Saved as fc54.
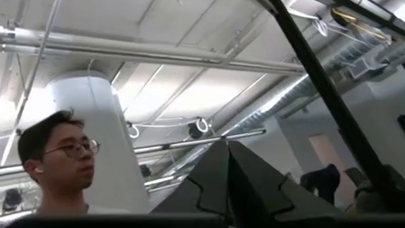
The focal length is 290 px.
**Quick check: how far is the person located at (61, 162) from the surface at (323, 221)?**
Around 0.83 meters

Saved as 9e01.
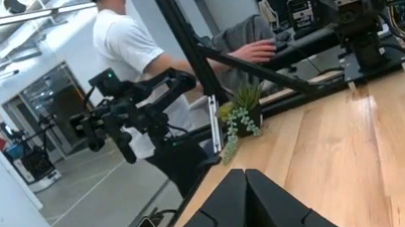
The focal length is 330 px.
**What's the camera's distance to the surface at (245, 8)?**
Around 5.00 meters

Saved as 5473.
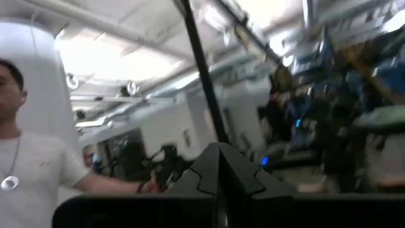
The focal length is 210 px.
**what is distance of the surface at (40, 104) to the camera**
Around 2.29 meters

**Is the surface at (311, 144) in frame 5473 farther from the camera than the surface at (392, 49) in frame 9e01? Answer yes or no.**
Yes

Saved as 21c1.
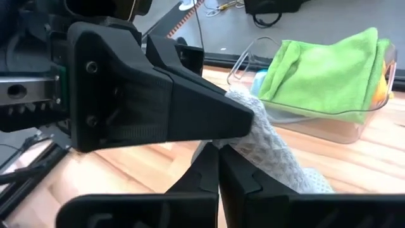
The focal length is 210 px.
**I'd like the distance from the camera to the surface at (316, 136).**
Around 0.39 meters

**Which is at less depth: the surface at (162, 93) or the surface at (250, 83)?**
The surface at (162, 93)

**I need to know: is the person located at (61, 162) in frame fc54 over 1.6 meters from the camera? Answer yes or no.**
No

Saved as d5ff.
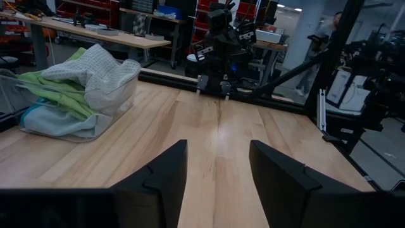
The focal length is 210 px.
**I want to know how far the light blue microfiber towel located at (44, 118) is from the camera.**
Around 0.37 meters

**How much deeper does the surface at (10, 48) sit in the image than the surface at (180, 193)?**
Around 2.67 meters

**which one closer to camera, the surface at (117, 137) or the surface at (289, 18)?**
The surface at (117, 137)

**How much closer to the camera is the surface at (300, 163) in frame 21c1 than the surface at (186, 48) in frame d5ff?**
4.06 meters

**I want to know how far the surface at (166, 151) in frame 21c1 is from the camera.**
Around 0.48 meters

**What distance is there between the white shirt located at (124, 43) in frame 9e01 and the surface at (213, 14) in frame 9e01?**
Around 4.15 meters

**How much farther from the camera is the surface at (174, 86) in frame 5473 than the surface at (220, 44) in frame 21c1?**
2.74 meters

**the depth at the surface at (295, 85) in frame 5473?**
Around 4.46 meters

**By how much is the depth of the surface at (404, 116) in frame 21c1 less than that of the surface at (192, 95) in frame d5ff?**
0.36 meters

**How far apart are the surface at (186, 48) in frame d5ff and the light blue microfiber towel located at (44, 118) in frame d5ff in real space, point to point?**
Around 4.32 meters

